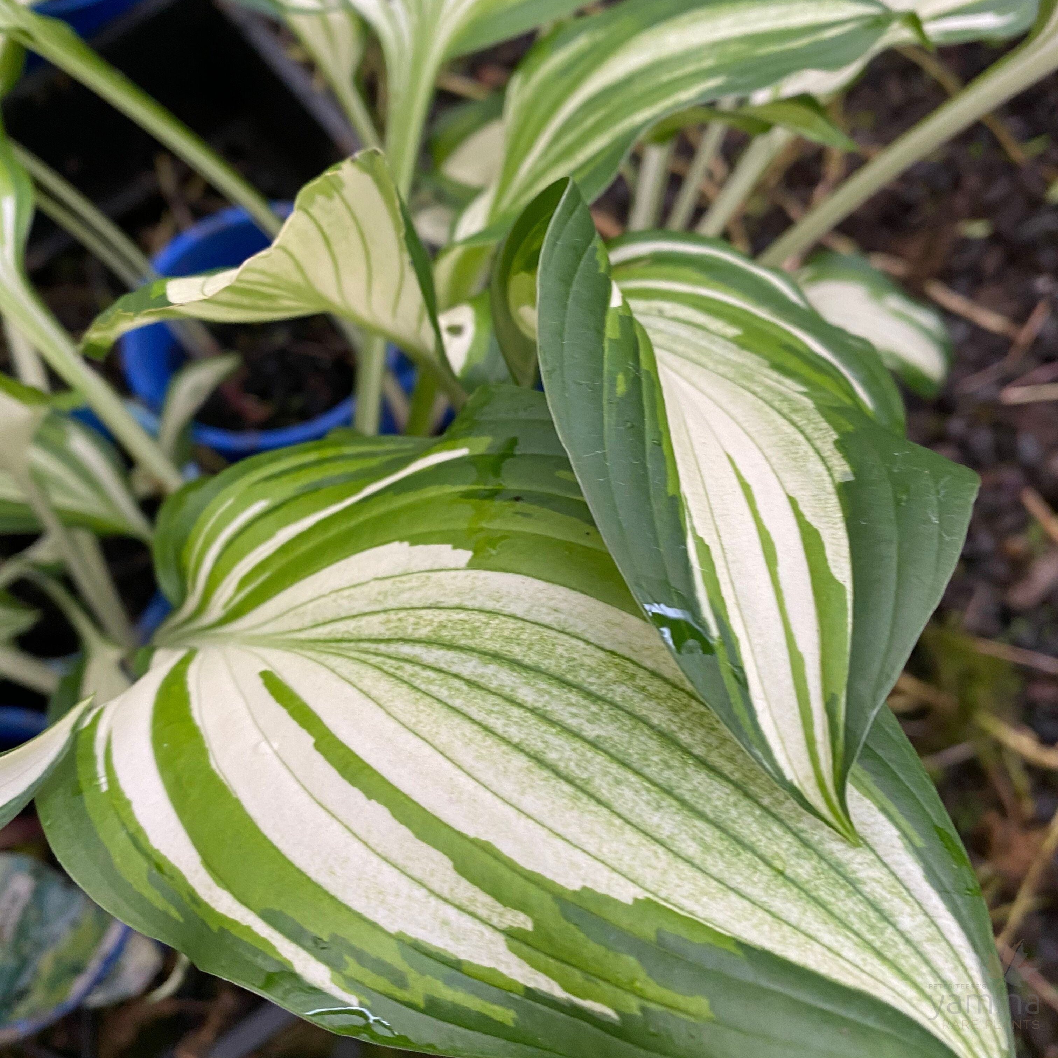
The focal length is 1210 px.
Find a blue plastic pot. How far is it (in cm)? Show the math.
Pixel: (168, 357)
Edges: (166, 246), (291, 443)
Size in the image = sqrt((291 - 166)^2 + (443 - 246)^2) = 233 px
True size: about 9.2 cm
Distance from the camera = focal length * true size / size in the image = 1210 * 9.2 / 233 = 47.8 cm
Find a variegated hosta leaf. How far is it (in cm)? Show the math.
Pixel: (748, 488)
Edges: (573, 186), (848, 832)
Size in the image = sqrt((848 - 573)^2 + (832 - 186)^2) = 702 px
True size: about 14.8 cm
Distance from the camera = focal length * true size / size in the image = 1210 * 14.8 / 702 = 25.5 cm
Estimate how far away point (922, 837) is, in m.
0.251
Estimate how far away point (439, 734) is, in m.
0.259
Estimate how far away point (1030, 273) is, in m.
0.508
